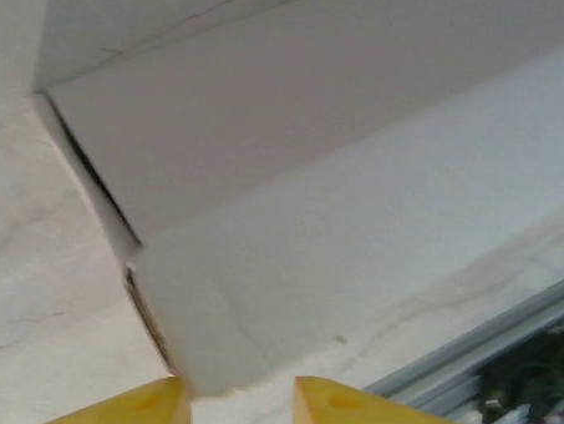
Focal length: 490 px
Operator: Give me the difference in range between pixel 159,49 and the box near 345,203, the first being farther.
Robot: 0.066 metres
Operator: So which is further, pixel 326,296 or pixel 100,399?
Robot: pixel 100,399
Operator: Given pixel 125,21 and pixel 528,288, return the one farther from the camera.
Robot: pixel 528,288
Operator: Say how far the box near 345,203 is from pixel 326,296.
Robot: 0.028 metres
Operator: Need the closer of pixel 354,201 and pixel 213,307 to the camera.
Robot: pixel 213,307
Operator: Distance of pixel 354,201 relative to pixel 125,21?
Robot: 0.117 metres
